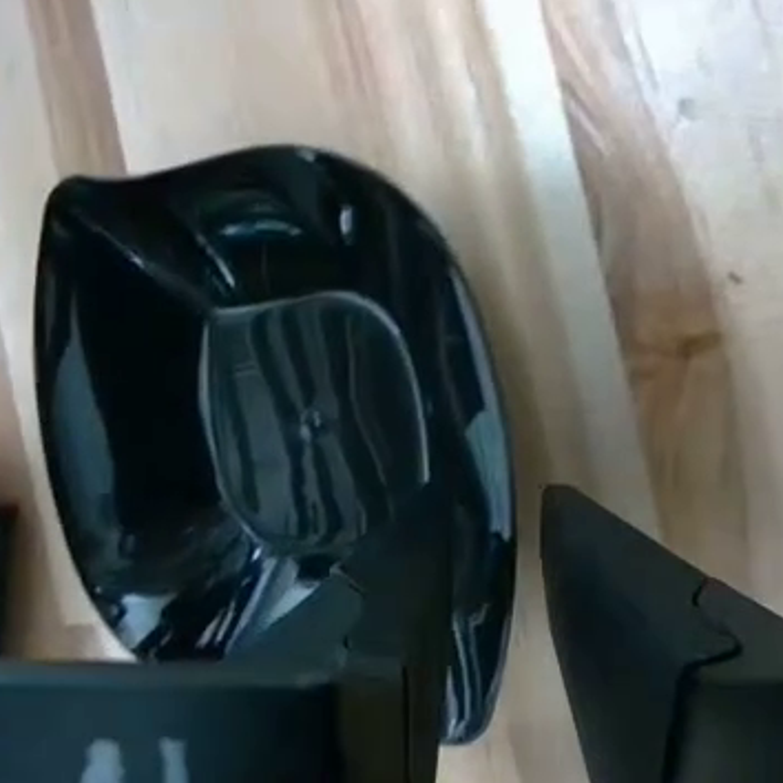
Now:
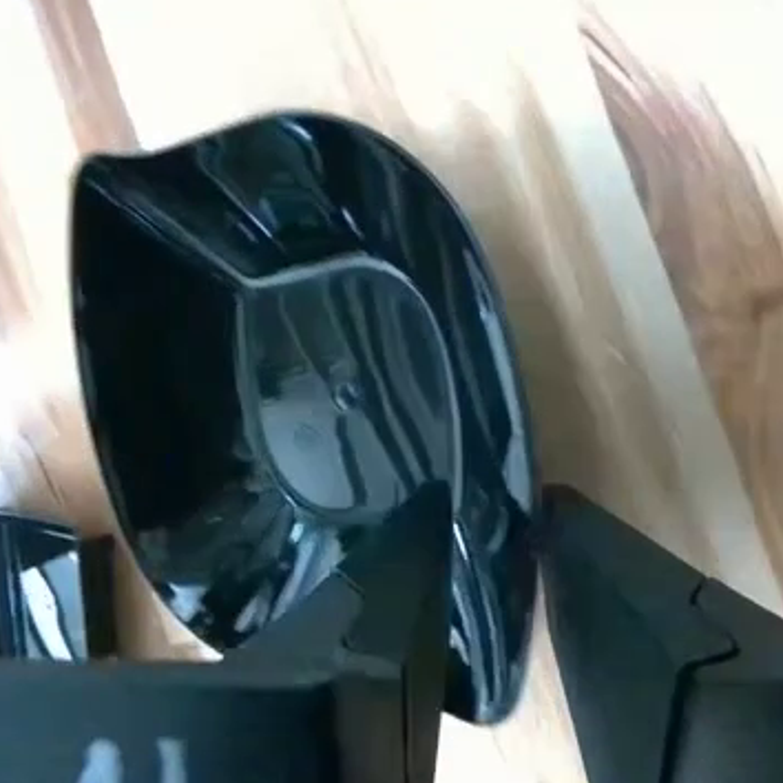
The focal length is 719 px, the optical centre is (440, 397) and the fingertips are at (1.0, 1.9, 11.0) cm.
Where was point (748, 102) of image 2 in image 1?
[700, 170]
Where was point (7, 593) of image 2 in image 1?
out of view
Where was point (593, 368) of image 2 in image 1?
[536, 388]
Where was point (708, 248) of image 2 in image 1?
[649, 292]
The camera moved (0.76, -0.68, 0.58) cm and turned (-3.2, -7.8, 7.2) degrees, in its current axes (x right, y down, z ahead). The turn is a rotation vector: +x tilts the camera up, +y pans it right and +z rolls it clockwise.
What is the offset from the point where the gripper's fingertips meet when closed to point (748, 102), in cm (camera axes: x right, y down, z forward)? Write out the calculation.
Same point in image 1: (700, 170)
Lens distortion: small
Without the rotation = (700, 170) rotated by (3.2, 7.8, -7.2) degrees = (787, 70)
Parallax in x = 787 - 748 = 39 px
Pixels from centre = 787 - 440 = 347 px
Depth = (focal length · move right - pixels from centre · move ahead) / parallax = (719 · 0.76 - 347 · 0.58) / 39 = (546.44 - 201.26) / 39 = 345.18 / 39 = 8.9 cm
Right of the camera = (x - centre x) · depth / focal length = (748 - 440) · 8.9 / 719 = 3.8 cm
Down from the camera = (y - centre y) · depth / focal length = (102 - 397) · 8.9 / 719 = -3.7 cm
From the fingertips = (right, down, depth) - fingertips = (3.8, -3.7, 8.9) - (1.0, 1.9, 11.0) = (2.8, -5.6, -2.1) cm
Between the fingers? no
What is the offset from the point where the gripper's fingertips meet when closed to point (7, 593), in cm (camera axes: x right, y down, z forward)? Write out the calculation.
Same point in image 1: out of view, so can't triangulate
Estimated depth ≈ 17.3 cm
Right of the camera = (x - centre x) · depth / focal length = (7 - 440) · 17.3 / 719 = -10.4 cm
Down from the camera = (y - centre y) · depth / focal length = (593 - 397) · 17.3 / 719 = 4.7 cm
From the fingertips = (right, down, depth) - fingertips = (-10.4, 4.7, 17.3) - (1.0, 1.9, 11.0) = (-11.4, 2.8, 6.3) cm
Between the fingers? no
